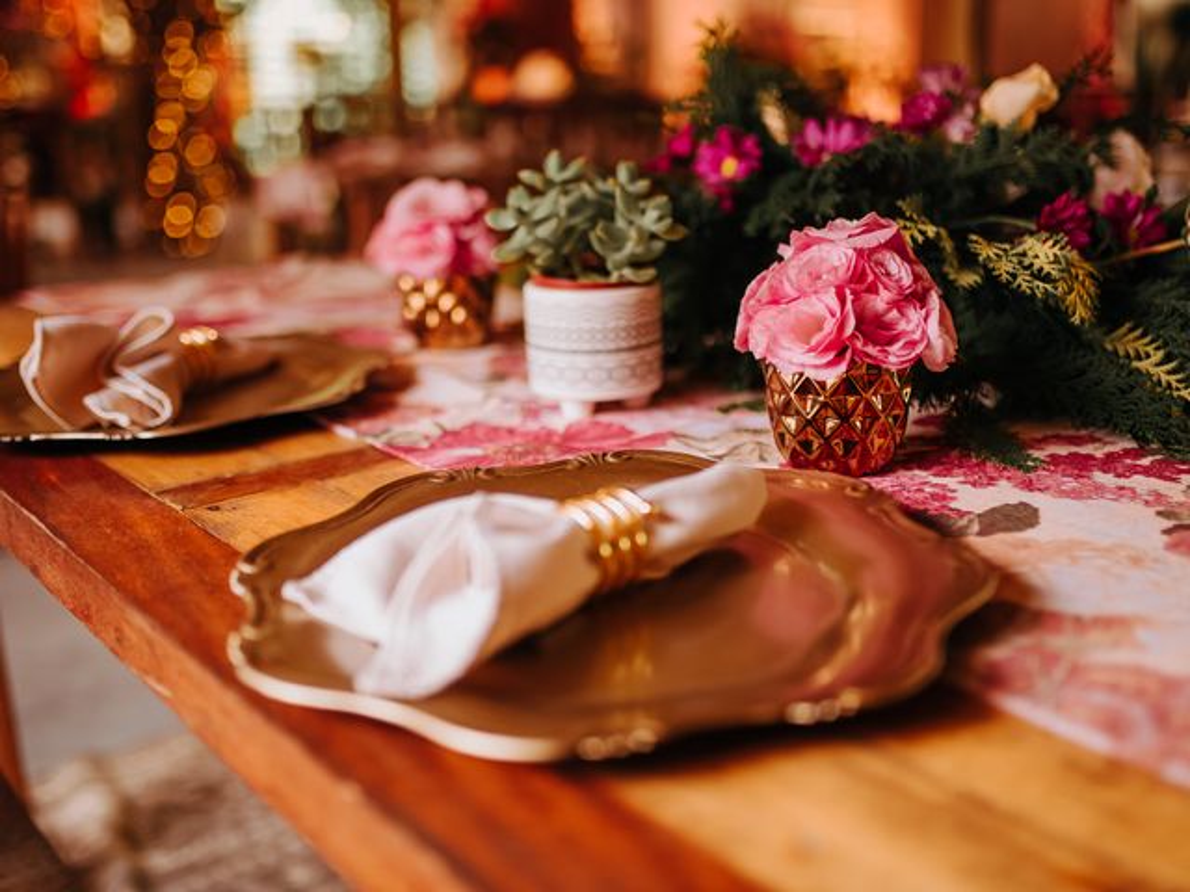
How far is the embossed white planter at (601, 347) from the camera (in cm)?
93.9
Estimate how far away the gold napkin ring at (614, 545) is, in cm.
51.4
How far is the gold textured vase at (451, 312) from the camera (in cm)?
124.8
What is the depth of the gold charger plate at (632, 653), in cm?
48.7
